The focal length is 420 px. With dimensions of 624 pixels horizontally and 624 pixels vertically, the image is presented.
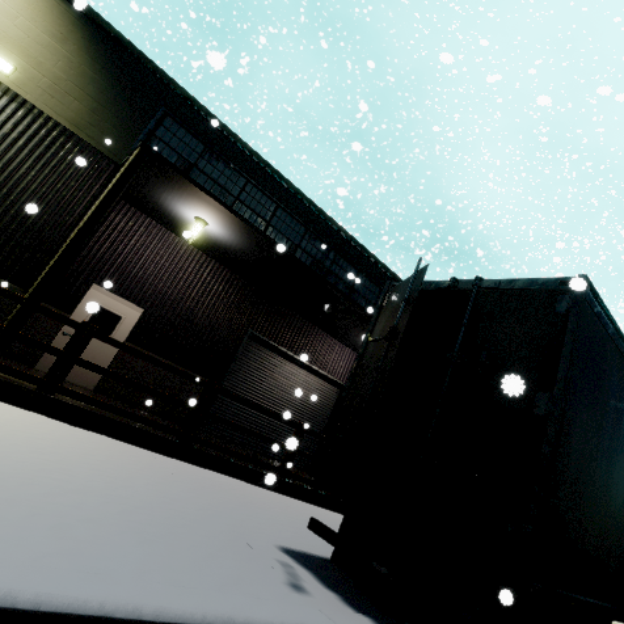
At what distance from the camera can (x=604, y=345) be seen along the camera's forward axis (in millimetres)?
4283

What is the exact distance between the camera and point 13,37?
9075mm

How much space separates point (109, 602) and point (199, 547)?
1.60 metres

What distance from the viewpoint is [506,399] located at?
13.1 feet

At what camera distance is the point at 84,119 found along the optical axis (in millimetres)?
9879

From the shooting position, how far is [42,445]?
5.26 metres

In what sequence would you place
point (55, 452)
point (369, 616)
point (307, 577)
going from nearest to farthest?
point (369, 616)
point (307, 577)
point (55, 452)

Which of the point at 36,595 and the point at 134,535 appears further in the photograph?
the point at 134,535

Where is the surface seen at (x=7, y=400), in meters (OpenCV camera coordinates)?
(-5.05, 1.42, 7.71)

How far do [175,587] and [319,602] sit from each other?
5.02ft

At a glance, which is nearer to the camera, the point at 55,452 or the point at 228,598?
the point at 228,598

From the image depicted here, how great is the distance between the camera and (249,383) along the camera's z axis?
15064 mm

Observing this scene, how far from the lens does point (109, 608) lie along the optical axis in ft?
8.20

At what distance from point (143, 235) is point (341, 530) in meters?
10.5

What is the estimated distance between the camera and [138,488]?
5.15 m

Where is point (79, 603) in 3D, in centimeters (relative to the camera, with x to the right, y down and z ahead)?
(-118, 148, 243)

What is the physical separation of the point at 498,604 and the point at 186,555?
2864 mm

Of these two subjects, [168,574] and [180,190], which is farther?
[180,190]

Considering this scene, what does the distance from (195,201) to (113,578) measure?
8600 mm

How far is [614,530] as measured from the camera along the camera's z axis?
14.7 ft

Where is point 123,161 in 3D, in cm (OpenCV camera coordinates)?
(-425, -349, 979)

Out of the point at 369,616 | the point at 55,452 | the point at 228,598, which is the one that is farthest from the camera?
the point at 55,452

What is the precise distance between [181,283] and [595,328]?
11.5 meters
